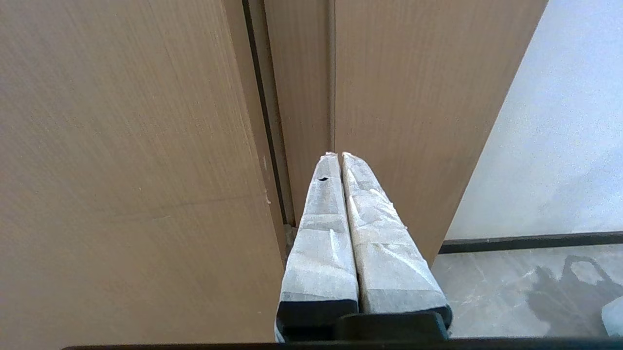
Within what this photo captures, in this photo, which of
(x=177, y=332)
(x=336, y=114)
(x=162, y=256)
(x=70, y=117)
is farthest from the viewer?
(x=177, y=332)

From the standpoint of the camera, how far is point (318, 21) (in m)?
0.28

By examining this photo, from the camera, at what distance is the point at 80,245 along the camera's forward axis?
39.8cm

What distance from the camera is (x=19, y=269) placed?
0.43 metres

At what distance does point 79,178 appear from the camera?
31.9cm

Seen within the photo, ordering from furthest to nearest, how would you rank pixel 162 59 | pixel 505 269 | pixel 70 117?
pixel 505 269 → pixel 70 117 → pixel 162 59

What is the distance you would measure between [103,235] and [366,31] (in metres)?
0.38

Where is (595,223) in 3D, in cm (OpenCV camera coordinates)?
(71.4, 10.7, 79.1)

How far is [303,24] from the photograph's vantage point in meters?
0.29

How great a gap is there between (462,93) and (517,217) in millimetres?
584

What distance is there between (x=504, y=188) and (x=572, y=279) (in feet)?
1.07

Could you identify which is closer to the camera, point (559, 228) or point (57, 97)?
point (57, 97)

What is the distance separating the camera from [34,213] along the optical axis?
1.151ft

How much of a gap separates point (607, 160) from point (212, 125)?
0.78 metres

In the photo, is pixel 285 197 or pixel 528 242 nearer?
pixel 285 197

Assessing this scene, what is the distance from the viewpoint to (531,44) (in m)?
0.46

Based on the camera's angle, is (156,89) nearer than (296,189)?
Yes

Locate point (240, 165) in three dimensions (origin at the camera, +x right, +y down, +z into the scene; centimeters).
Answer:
(-7.1, -1.6, 31.6)

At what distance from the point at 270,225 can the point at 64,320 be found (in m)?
0.45

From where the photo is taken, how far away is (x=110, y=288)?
1.571 feet

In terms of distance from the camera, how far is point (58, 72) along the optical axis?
0.792 ft

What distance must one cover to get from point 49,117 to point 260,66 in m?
0.19

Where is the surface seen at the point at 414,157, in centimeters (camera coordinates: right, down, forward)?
(12.7, -2.8, 38.9)
